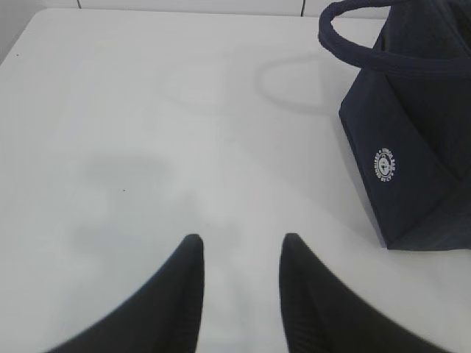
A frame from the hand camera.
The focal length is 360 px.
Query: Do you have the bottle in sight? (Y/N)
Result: N
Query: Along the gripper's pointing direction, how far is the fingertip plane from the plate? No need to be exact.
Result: I can't see the plate here.
Query: Determine if the end effector, advanced 6.5 cm along its pointing direction, would still be short of the round white logo located at (386, 164). (Y/N)
Result: Y
